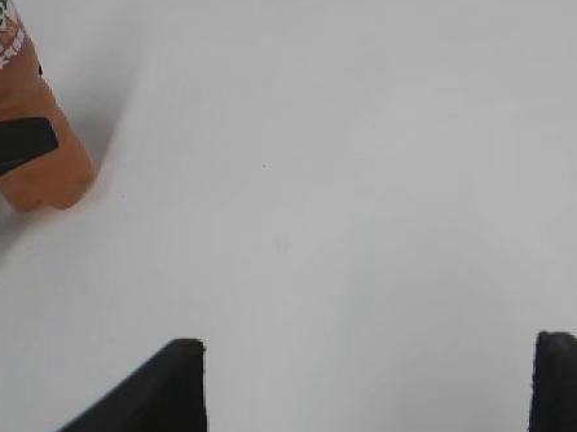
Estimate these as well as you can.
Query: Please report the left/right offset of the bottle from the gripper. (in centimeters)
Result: Left: 20.9 cm.
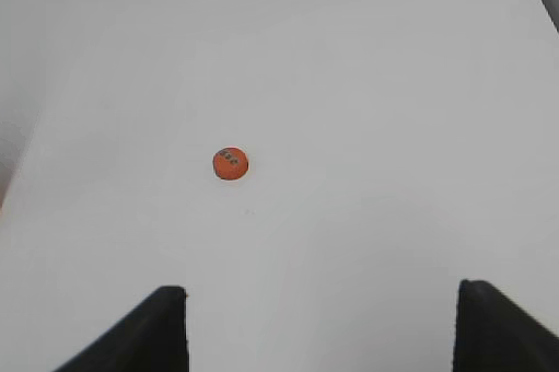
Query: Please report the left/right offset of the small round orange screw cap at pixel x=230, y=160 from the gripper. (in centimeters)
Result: Left: 7.5 cm.
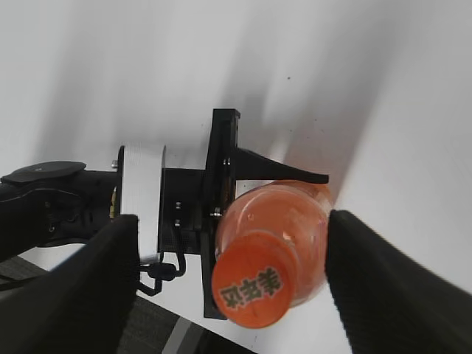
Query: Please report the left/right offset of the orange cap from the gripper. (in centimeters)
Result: Right: 0.6 cm.
